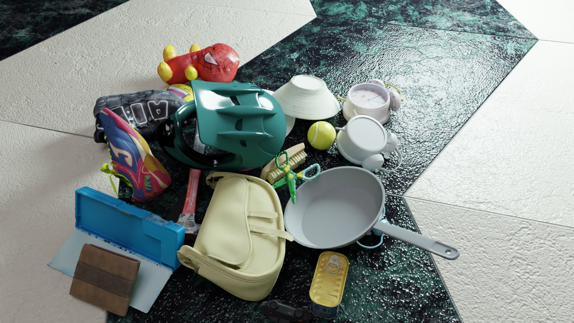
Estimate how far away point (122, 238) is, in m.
0.754
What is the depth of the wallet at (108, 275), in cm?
73.3
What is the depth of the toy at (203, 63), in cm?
111.5
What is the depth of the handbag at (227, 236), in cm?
75.9
